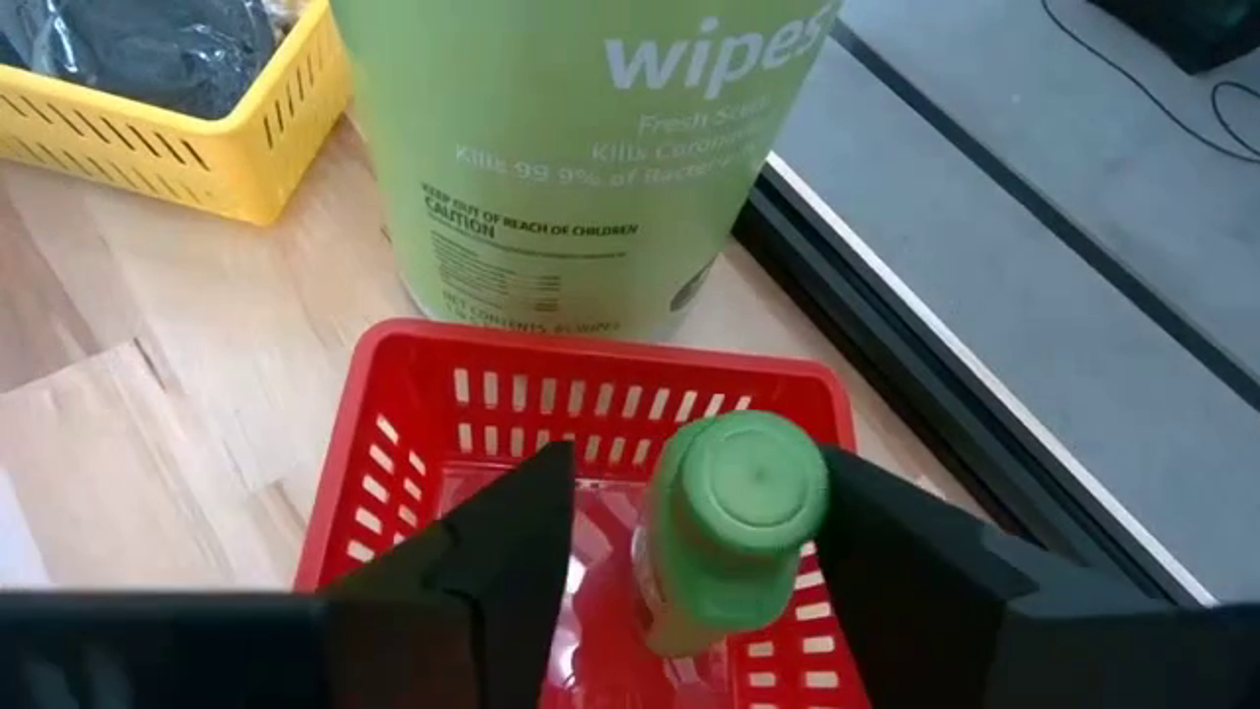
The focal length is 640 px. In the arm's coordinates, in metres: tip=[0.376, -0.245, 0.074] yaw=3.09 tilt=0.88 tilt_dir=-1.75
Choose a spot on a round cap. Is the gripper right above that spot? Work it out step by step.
Round cap: at (723, 520)
Going straight down, the gripper lands at: (692, 466)
Offset right in the picture: about -0.001 m
Offset up in the picture: about -0.014 m
Picture right, in the arm's axes = (cos(yaw), sin(yaw)) = (cos(3.09), sin(3.09)) = (-0.999, 0.052)
Picture up, in the arm's axes = (-sin(yaw), cos(yaw)) = (-0.052, -0.999)
Move = offset right * picture right + offset up * picture up = -0.001 * (-0.999, 0.052) + (-0.014) * (-0.052, -0.999) = (0.002, 0.014) m
New position = tip + move = (0.376, -0.245) + (0.002, 0.014) = (0.378, -0.231) m
Distance to move = sqrt(0.002^2 + 0.014^2) = 0.014 m
Lined up (within 0.02 m)? 0.014 < 0.02, so yes
